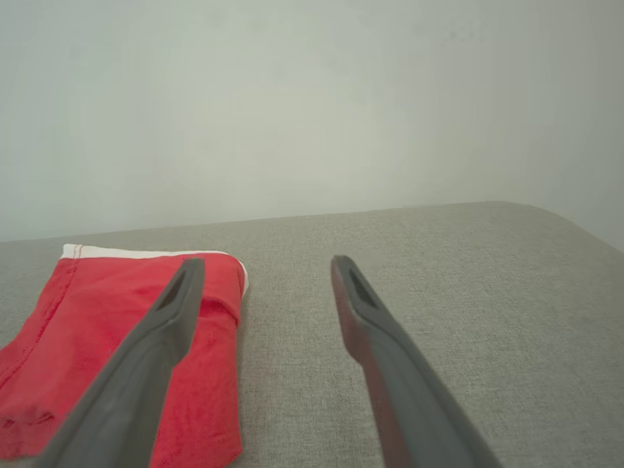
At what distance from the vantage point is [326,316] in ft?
0.814

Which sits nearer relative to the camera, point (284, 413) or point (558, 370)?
point (284, 413)

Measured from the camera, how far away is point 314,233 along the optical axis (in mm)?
379

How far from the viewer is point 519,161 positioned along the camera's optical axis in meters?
0.577

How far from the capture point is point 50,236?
58.6cm

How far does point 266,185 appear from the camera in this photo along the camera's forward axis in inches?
22.55

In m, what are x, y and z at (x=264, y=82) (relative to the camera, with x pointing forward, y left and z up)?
(0.508, 0.074, 0.235)

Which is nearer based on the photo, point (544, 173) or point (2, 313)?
point (2, 313)

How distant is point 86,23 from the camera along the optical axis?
0.457m

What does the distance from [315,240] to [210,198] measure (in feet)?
0.979

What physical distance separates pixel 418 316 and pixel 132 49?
1.786ft

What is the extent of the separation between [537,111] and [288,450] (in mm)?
613

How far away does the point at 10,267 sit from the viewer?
0.340 metres

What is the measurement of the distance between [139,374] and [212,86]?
0.527 m

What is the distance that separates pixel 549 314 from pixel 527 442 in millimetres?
114

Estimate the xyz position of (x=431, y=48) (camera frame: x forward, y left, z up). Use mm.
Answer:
(502, -174, 271)

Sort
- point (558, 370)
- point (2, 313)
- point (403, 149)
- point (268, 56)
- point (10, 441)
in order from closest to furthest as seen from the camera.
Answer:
1. point (10, 441)
2. point (558, 370)
3. point (2, 313)
4. point (268, 56)
5. point (403, 149)

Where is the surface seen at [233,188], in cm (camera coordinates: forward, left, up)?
(57.1, 14.1, 8.3)

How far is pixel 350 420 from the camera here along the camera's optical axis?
0.176 metres

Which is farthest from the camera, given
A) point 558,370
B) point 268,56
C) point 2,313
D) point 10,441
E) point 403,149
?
point 403,149

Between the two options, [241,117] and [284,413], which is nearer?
[284,413]

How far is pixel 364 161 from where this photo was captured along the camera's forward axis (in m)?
0.566

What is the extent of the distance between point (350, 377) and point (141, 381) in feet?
0.532
